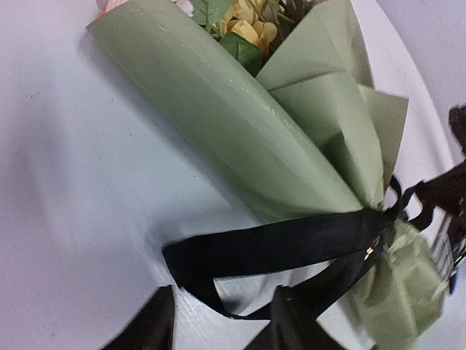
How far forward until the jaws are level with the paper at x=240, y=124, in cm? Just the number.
4.3

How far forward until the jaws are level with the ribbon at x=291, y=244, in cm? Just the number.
2.7

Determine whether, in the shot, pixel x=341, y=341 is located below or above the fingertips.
below

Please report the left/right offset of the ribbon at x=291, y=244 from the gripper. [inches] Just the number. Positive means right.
1.2

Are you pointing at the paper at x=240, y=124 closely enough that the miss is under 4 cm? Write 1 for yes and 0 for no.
0

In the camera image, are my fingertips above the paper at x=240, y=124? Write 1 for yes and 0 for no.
0

